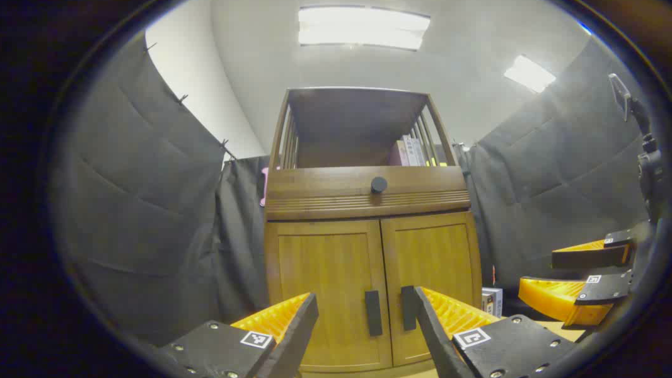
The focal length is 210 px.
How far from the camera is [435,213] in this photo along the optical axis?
0.491 meters

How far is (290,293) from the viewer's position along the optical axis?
1.373 ft

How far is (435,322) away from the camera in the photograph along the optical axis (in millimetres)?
78

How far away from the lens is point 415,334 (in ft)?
1.189

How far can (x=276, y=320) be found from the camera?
92 mm

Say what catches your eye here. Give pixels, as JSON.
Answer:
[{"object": "small box", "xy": [492, 301]}]

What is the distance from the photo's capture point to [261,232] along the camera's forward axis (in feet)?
3.721
